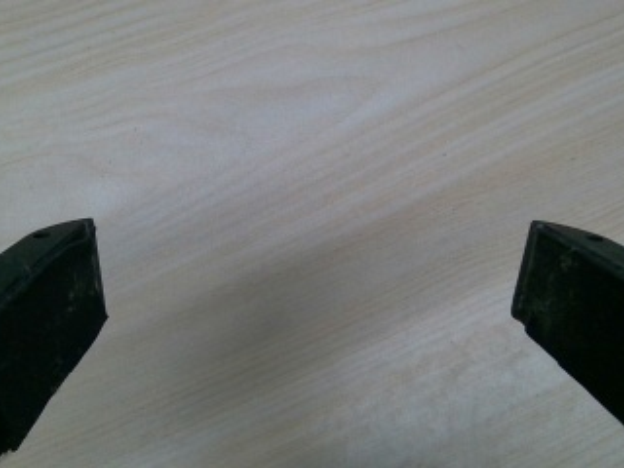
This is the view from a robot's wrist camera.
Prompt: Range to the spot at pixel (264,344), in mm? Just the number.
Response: 150

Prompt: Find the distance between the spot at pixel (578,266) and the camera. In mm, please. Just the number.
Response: 80

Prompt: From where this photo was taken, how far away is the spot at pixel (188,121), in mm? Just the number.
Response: 162

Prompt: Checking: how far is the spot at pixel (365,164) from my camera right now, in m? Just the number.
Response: 0.168

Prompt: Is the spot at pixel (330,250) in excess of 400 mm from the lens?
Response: No

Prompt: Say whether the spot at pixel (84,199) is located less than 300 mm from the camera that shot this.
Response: Yes

